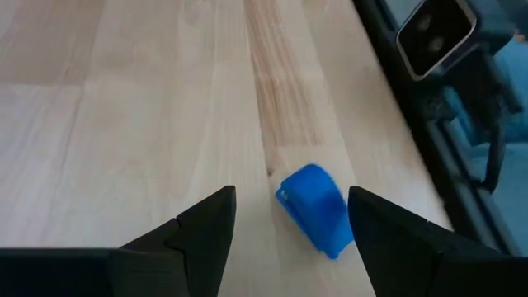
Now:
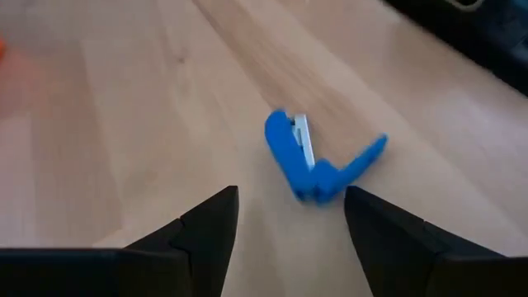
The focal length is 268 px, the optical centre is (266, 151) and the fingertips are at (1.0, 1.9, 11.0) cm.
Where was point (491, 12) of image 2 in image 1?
[427, 92]
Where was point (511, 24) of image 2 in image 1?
[434, 105]
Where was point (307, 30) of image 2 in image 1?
[310, 34]
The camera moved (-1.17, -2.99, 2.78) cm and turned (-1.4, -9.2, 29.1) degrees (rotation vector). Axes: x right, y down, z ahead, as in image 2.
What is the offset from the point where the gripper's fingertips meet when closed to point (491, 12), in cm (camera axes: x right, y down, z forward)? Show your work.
Same point in image 1: (427, 92)
Lens distortion: small
Corrected for the turn = (427, 92) rotated by (1.4, 9.2, -29.1) degrees = (433, -12)
Disparity in x = 433 − 491 = -58 px
Pixels from centre = 433 − 266 = 167 px
Depth = (focal length × move right − pixels from centre × move ahead) ÷ disparity = (268 × (-1.17) − 167 × 2.78) ÷ (-58) = (-313.56 − 464.26) ÷ (-58) = -777.82 ÷ (-58) = 13.4 cm
Right of the camera ≈ 11.4 cm
Down from the camera ≈ -7.0 cm
Offset = (right, down, depth) − fingertips = (11.4, -7.0, 13.4) − (1.0, 1.9, 11.0) = (10.4, -8.9, 2.4) cm
Is that point where the fingertips would close? no
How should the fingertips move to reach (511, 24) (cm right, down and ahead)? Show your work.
Same point in image 1: (434, 105)
Lens distortion: small
Corrected for the turn = (434, 105) rotated by (1.4, 9.2, -29.1) degrees = (448, -4)
Disparity in x = 448 − 511 = -63 px
Pixels from centre = 448 − 266 = 182 px
Depth = (focal length × move right − pixels from centre × move ahead) ÷ disparity = (268 × (-1.17) − 182 × 2.78) ÷ (-63) = (-313.56 − 505.96) ÷ (-63) = -819.52 ÷ (-63) = 13.0 cm
Right of the camera = (x − centre x) × depth ÷ focal length = (511 − 266) × 13.0 ÷ 268 = 11.9 cm
Down from the camera = (y − centre y) × depth ÷ focal length = (24 − 151) × 13.0 ÷ 268 = -6.2 cm
Offset = (right, down, depth) − fingertips = (11.9, -6.2, 13.0) − (1.0, 1.9, 11.0) = (10.9, -8.1, 2.0) cm
Is that point where the fingertips would close? no
